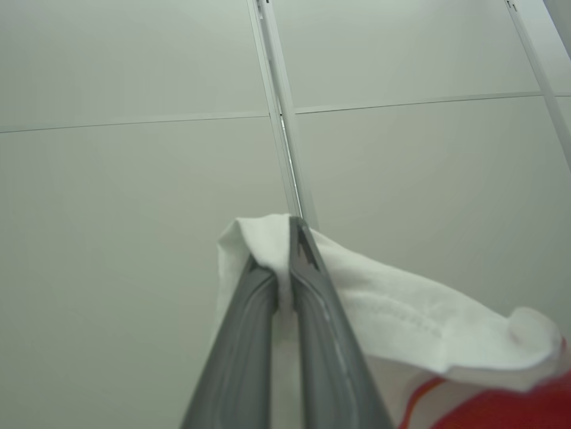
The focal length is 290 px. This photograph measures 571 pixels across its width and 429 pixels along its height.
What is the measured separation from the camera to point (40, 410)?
40.6cm

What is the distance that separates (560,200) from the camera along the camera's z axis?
0.695 metres

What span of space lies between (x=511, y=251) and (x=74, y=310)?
865mm

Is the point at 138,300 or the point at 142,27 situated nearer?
the point at 138,300

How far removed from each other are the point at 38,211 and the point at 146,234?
0.177 m

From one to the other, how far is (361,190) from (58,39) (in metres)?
0.616

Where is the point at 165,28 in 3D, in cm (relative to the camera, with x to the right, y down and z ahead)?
(-22.8, -35.4, 53.6)

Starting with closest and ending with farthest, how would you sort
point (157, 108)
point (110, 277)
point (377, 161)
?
point (110, 277) → point (157, 108) → point (377, 161)

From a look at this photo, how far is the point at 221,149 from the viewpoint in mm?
516

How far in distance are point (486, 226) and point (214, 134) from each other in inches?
23.89

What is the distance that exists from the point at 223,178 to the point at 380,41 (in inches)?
18.51

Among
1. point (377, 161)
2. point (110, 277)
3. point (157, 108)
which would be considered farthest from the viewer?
point (377, 161)

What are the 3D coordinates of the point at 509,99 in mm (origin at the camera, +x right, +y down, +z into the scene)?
(569, -291, 701)

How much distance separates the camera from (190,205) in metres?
0.490

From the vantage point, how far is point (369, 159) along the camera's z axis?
566mm

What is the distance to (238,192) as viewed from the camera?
509 mm

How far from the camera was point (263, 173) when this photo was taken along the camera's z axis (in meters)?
0.523

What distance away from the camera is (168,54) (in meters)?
0.529

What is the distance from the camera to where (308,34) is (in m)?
0.597

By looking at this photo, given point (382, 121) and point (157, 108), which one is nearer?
point (157, 108)

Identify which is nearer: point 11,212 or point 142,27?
point 11,212

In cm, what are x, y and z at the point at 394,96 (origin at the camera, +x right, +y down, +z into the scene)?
(23.3, -25.2, 60.8)

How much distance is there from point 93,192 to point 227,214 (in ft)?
0.710
